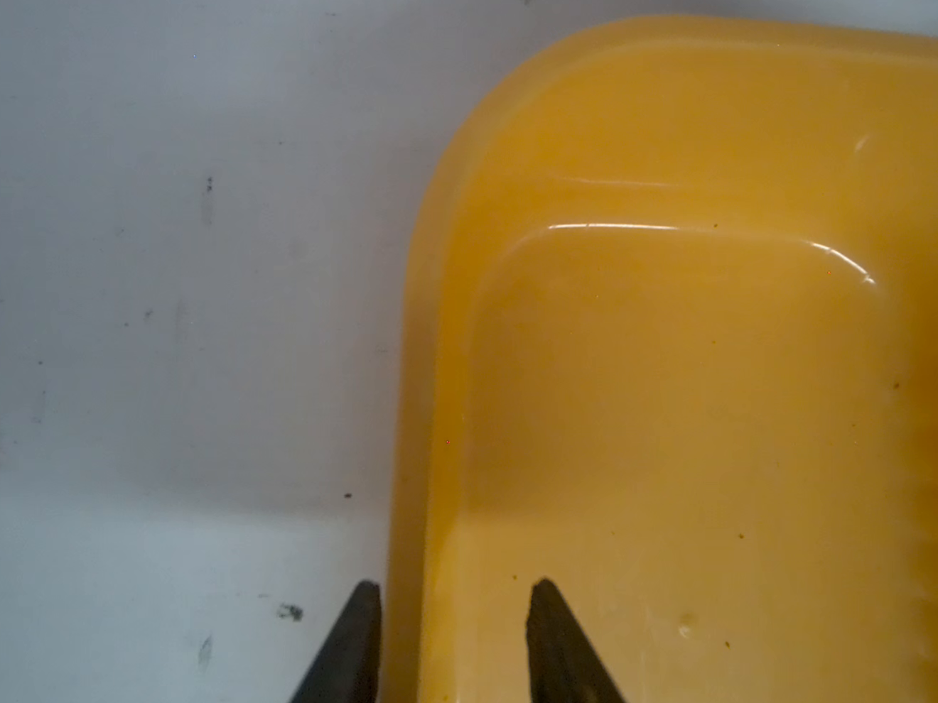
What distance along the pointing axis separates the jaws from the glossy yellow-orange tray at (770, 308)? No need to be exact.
Roughly 3 inches.
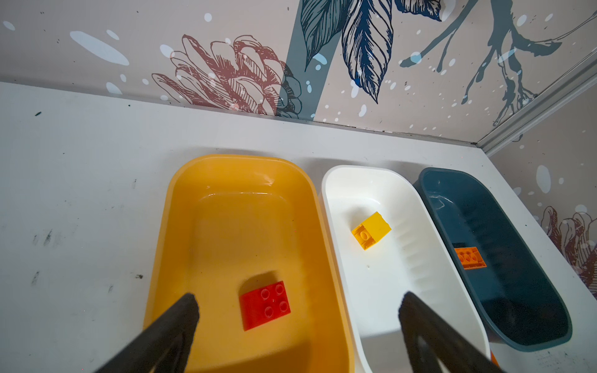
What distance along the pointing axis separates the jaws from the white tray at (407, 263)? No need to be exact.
Roughly 7 inches.
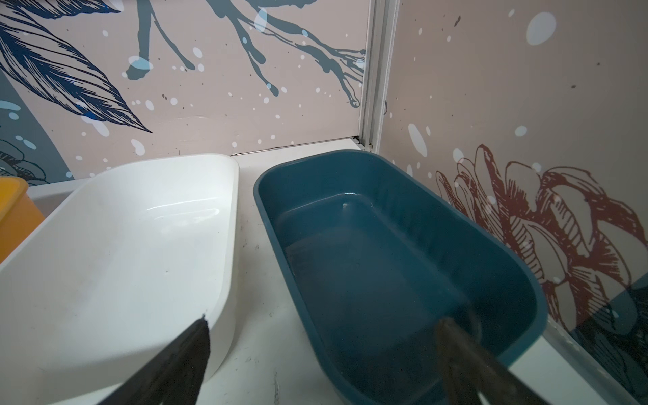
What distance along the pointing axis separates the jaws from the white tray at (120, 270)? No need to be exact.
Roughly 4 inches.
